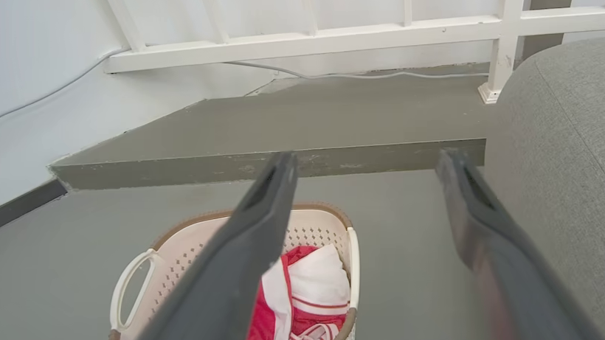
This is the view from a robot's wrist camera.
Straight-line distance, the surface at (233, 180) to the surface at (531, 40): 795 mm.
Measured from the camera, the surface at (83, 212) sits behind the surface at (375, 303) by 328 mm.
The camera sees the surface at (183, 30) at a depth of 912 mm.
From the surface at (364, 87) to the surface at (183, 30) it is 474 mm.
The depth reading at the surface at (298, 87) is 989 mm.
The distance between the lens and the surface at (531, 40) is 795 mm.
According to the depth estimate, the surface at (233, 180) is 848 mm from the camera.
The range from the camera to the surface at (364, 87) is 920 mm.
